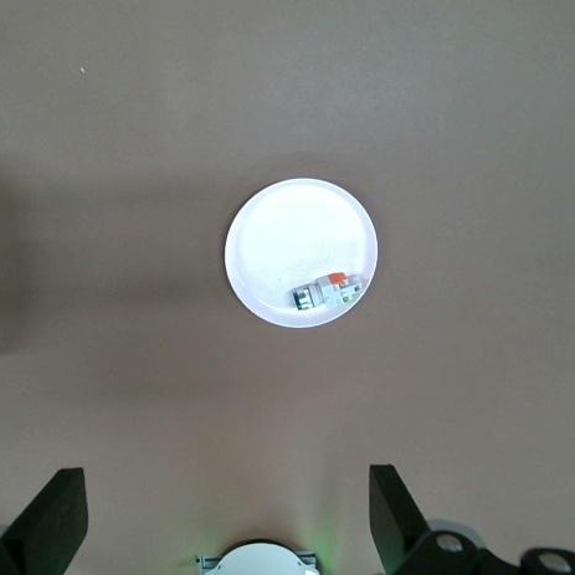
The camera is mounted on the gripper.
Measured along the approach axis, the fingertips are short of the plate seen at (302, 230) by forty-three centimetres.
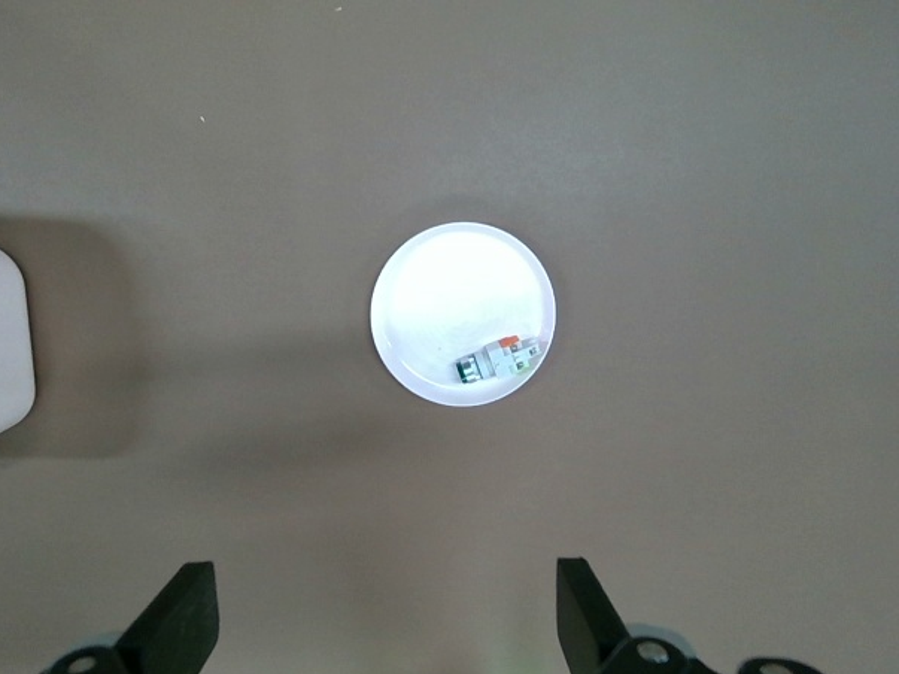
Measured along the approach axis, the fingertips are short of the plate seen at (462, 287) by forty-three centimetres.
